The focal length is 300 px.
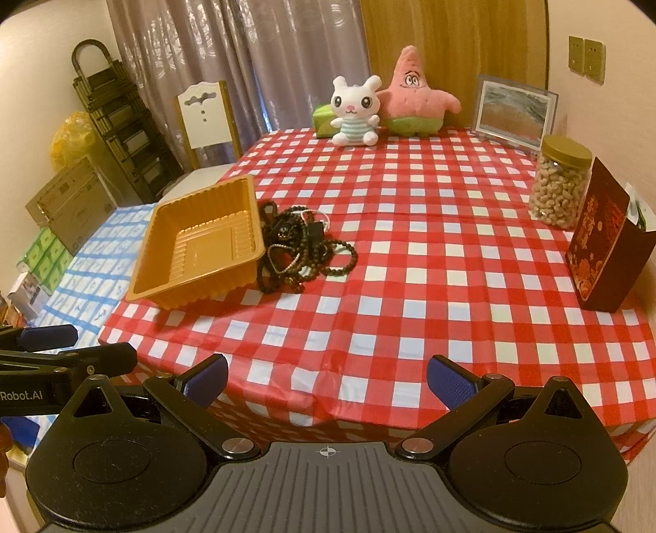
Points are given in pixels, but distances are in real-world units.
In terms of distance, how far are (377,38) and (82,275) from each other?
1.434m

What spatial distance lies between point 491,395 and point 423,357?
24.0cm

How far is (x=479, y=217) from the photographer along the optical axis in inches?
17.62

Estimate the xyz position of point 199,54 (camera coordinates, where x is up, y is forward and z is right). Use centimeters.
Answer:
(141.8, 138.8, -80.3)

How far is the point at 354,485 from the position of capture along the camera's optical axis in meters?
0.046

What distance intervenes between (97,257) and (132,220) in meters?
0.260

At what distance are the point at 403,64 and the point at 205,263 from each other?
0.650 metres

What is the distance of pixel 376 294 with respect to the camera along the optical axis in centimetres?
37.5

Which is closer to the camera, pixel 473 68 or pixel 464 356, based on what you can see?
pixel 464 356

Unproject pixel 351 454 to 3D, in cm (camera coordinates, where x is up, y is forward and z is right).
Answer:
(-3.5, 5.4, 0.5)

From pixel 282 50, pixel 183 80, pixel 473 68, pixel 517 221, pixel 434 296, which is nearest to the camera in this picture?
pixel 434 296

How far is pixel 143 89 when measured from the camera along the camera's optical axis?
1.635m

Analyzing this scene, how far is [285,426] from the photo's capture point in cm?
32.1

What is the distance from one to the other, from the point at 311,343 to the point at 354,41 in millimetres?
1563

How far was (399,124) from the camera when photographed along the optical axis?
665 mm

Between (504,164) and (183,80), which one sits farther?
(183,80)

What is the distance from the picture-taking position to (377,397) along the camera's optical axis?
11.16 inches

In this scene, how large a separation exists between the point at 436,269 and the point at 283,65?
162.3cm

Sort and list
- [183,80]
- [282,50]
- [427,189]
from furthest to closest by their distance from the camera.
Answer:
1. [183,80]
2. [282,50]
3. [427,189]

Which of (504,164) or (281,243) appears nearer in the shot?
(281,243)

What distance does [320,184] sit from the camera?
0.597m

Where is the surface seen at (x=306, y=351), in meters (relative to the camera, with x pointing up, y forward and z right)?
(-0.076, 0.336, -0.024)

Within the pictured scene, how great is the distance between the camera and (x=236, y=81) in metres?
1.467
